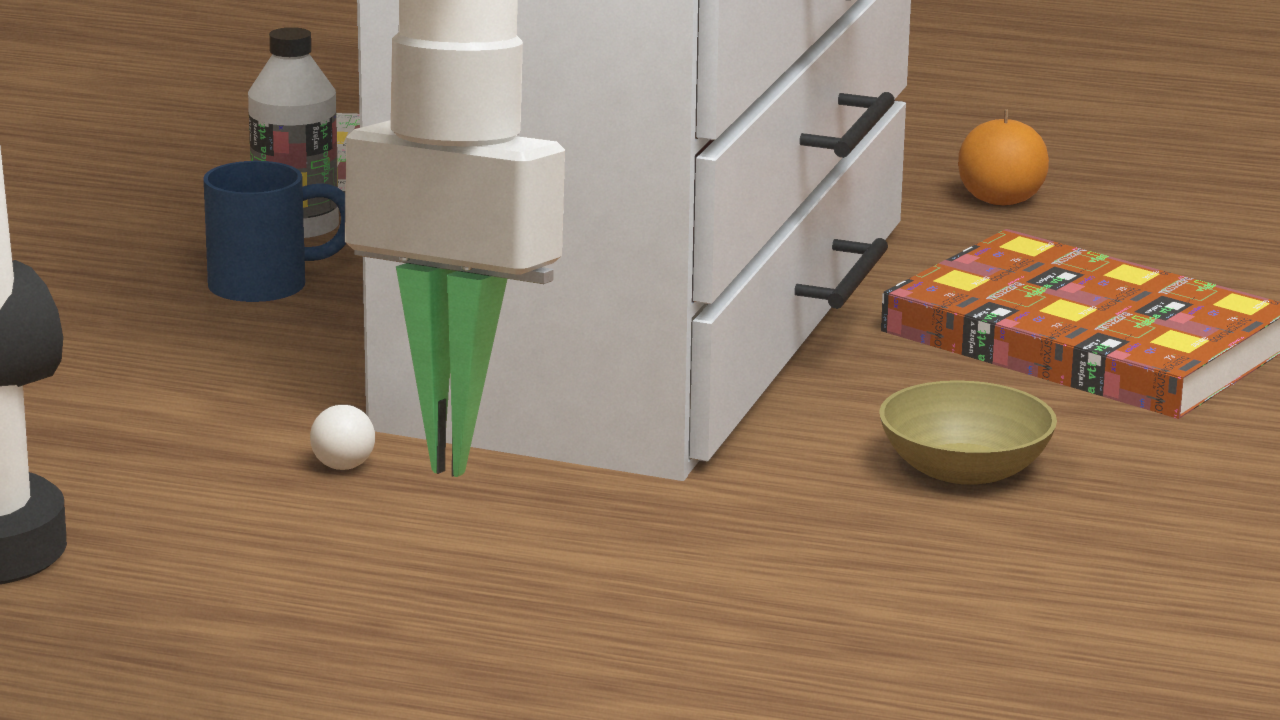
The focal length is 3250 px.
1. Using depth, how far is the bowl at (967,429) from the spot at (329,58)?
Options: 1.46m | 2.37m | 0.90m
0.90m
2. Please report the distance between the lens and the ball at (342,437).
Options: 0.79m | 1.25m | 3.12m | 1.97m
1.97m
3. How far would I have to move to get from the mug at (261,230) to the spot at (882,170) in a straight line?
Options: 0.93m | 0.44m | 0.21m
0.44m
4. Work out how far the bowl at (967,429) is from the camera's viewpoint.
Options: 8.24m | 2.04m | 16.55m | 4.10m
2.04m
